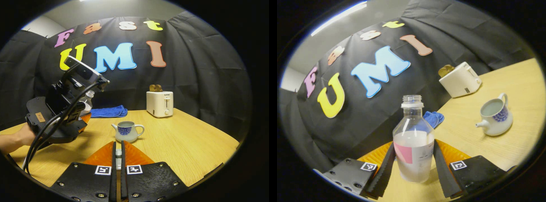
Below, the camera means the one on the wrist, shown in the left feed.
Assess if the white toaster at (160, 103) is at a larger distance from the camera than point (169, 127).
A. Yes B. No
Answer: A
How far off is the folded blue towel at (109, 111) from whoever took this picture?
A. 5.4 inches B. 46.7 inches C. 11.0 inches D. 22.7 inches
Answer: D
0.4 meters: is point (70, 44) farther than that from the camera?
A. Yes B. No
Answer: A
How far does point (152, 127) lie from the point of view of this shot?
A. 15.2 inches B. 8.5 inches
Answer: A
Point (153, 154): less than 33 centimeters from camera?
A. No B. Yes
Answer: B
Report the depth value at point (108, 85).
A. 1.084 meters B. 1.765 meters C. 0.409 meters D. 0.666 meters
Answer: D
